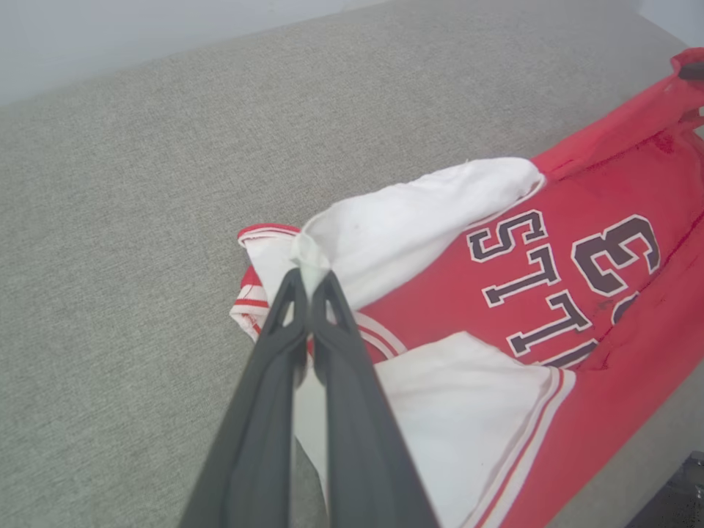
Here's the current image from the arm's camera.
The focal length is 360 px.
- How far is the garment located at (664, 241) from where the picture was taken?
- Its depth is about 28.6 cm.
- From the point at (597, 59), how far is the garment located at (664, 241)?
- Just about 23.8 cm.
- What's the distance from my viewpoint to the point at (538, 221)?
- Approximately 27.5 cm.
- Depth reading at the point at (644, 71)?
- Around 40.5 cm.
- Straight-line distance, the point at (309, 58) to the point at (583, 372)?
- Looks like 34.3 cm.
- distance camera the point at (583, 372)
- Its depth is about 23.0 cm.
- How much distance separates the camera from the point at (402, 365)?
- It's roughly 20.7 cm from the lens.
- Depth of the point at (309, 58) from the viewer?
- Roughly 34.3 cm.
